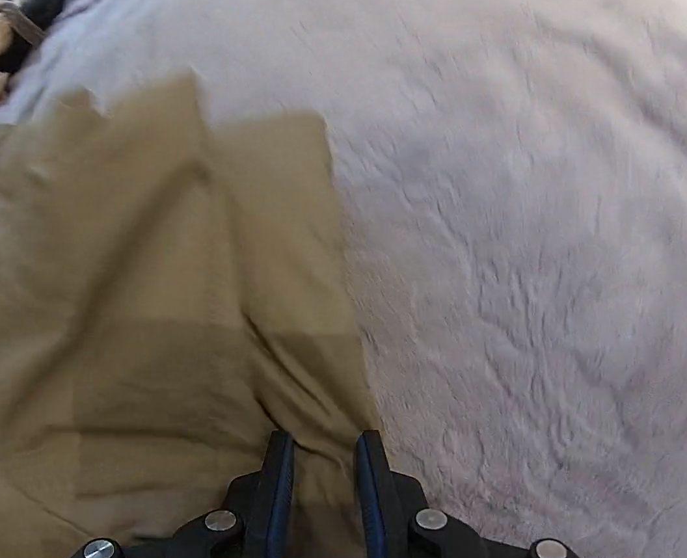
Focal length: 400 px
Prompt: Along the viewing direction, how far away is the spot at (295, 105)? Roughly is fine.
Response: ~20 centimetres

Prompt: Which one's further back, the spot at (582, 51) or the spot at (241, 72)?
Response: The spot at (241, 72)

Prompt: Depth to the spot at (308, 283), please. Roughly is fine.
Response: ~14 centimetres

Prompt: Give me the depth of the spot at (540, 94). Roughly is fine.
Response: ~16 centimetres

